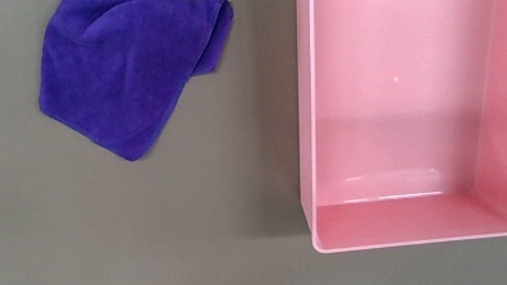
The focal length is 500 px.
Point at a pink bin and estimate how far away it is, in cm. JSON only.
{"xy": [432, 19], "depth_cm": 54.8}
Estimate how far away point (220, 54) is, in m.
0.559
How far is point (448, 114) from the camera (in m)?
0.585
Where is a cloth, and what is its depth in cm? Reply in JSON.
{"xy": [127, 36], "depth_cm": 52.1}
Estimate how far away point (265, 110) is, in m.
0.581
